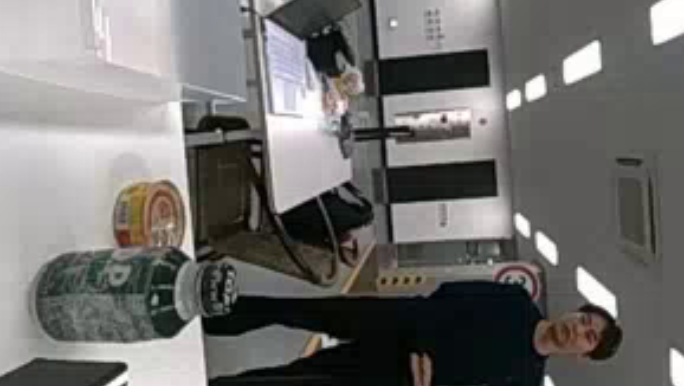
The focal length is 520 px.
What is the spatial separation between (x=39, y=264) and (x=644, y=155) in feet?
13.405

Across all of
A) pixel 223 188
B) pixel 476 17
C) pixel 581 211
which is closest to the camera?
pixel 223 188

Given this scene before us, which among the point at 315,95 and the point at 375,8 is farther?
the point at 375,8

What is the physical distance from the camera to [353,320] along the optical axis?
203.7cm

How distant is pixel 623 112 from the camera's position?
392.8 cm

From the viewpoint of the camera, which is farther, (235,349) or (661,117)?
(661,117)

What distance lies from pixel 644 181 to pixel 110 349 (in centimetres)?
405.7

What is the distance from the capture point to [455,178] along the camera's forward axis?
7438 millimetres

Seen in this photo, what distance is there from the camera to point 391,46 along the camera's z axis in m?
6.872

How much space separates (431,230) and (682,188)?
15.254 feet

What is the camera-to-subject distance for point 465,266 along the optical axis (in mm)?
7731

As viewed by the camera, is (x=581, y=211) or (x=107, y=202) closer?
(x=107, y=202)

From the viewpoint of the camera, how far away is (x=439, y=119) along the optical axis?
7.075 meters

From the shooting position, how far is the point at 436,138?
716.7 centimetres

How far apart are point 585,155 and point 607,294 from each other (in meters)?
1.344

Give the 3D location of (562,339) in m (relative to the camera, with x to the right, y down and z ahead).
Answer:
(0.835, 0.556, 1.917)

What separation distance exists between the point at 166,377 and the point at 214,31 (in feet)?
1.238

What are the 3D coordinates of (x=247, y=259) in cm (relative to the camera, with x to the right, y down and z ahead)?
(-27.9, 19.7, 157.6)

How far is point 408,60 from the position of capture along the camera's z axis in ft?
22.716

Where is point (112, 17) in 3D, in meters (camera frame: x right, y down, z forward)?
(-0.223, -0.171, 0.506)

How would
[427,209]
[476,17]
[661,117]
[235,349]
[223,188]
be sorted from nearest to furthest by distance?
[223,188], [235,349], [661,117], [476,17], [427,209]

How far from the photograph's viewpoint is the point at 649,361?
3.888 m

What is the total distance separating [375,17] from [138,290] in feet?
22.684
